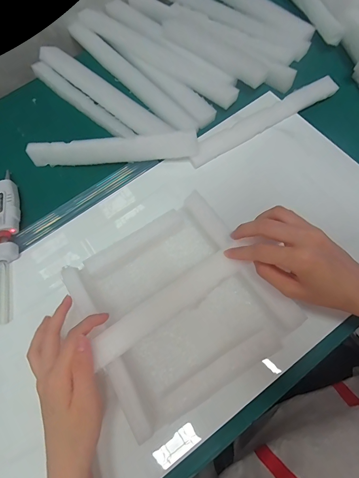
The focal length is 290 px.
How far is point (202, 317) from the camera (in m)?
0.283
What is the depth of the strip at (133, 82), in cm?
47.3
